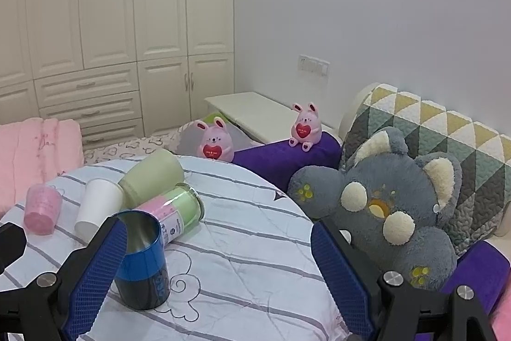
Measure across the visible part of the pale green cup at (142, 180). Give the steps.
True size ≈ 11.1 cm
Endpoints: (122, 192), (179, 161)
Size in pixels = √((179 − 122)² + (192 − 161)²) = 65 px
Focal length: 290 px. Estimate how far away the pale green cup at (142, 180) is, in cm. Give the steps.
Depth = focal length × true size ÷ size in pixels = 290 × 11.1 ÷ 65 = 49.5 cm
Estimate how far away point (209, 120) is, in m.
1.571
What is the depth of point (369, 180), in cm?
76.4
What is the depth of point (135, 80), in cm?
202.2
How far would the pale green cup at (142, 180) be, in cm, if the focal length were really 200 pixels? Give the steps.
Depth = focal length × true size ÷ size in pixels = 200 × 11.1 ÷ 65 = 34.2 cm
